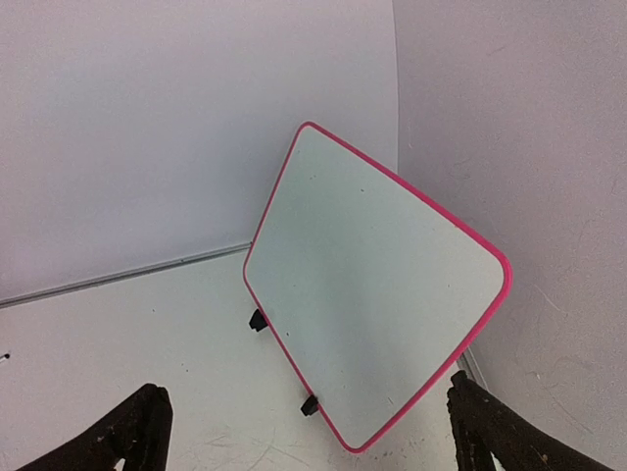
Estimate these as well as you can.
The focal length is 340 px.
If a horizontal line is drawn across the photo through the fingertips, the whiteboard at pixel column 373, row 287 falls above it.
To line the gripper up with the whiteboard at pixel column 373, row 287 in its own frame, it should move 0.064 meters right and 0.101 meters down.
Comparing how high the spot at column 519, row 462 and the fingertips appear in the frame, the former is lower.
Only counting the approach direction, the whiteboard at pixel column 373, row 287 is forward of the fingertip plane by 0.206 meters.
